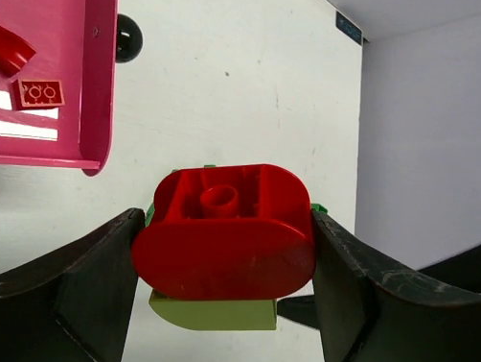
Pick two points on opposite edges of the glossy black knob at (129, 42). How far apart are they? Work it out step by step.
Actual span ≈ 2.7 cm
Edge pixels: (129, 17), (129, 60)
Span in the image = 60 − 17 = 43 px
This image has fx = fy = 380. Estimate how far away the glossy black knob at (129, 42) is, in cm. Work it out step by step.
Depth = focal length × actual span ÷ span in the image = 380 × 2.7 ÷ 43 = 23.9 cm
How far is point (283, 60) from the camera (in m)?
0.612
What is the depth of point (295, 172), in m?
0.637
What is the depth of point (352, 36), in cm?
78.0
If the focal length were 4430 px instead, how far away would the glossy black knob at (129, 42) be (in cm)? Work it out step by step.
Depth = focal length × actual span ÷ span in the image = 4430 × 2.7 ÷ 43 = 278.2 cm
